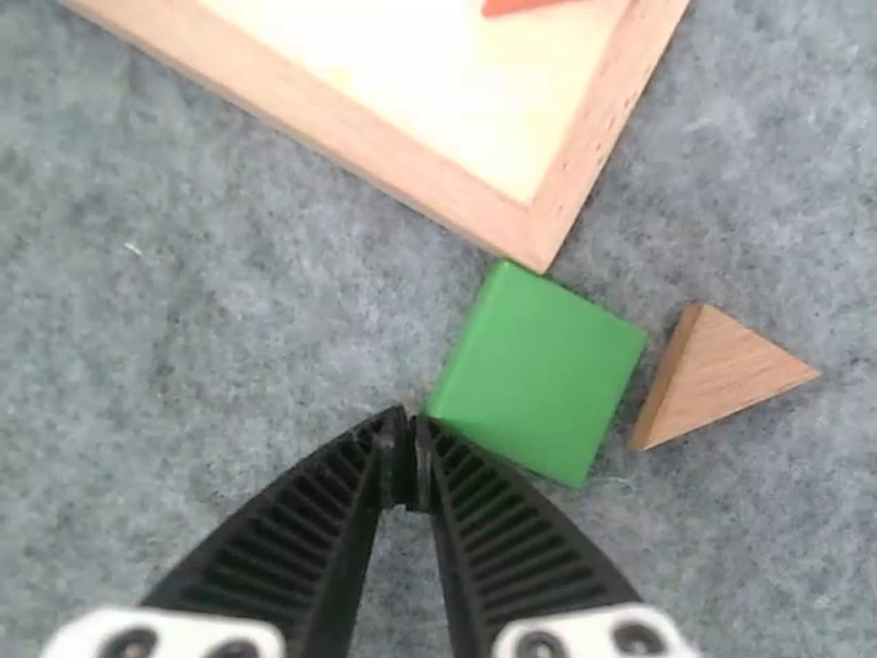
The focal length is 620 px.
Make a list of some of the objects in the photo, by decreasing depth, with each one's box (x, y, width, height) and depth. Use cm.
wooden triangle block: [628, 304, 191, 146], 13.2 cm
wooden tray: [66, 0, 623, 273], 12.5 cm
green square block: [426, 260, 219, 227], 12.3 cm

